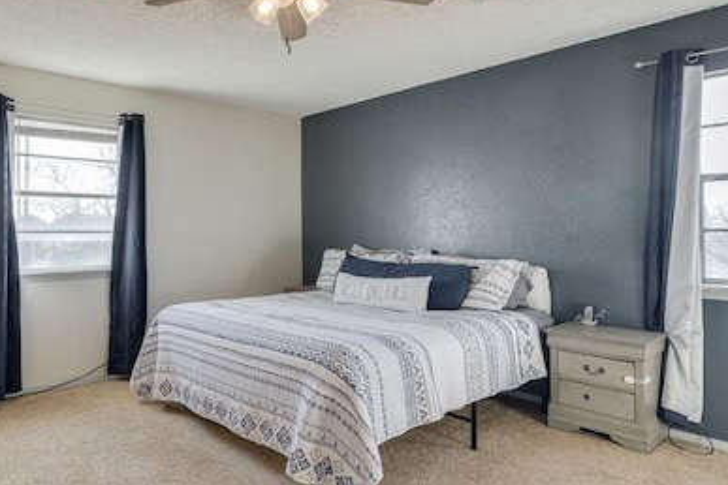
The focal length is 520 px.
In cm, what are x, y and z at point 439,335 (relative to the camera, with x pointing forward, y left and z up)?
(267, -36, -47)

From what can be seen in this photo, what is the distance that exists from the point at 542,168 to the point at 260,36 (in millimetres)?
2067

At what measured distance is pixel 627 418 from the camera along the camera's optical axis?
9.78ft

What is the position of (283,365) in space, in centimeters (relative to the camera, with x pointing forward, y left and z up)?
(238, 39, -58)

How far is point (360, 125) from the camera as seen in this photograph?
4.85 m

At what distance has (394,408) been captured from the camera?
226 cm

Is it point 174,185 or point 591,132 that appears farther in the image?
point 174,185

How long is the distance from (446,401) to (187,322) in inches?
61.6

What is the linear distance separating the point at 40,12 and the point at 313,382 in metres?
2.41

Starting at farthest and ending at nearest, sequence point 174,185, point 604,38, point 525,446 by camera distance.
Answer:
point 174,185 > point 604,38 > point 525,446

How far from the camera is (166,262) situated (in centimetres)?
425

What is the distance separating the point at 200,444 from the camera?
272cm

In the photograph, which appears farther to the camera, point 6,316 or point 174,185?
point 174,185

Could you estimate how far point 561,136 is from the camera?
144 inches

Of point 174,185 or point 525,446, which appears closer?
point 525,446

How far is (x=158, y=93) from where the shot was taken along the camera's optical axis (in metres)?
4.19

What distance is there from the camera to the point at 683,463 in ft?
9.31

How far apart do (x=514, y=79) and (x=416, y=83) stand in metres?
0.80

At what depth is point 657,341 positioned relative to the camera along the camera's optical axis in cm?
303

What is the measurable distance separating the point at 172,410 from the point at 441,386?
181cm

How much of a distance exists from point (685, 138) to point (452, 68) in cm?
157

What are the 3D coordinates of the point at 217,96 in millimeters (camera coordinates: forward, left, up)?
(4391, 1296, 1263)

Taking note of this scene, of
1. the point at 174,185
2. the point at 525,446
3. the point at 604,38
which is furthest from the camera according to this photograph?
the point at 174,185
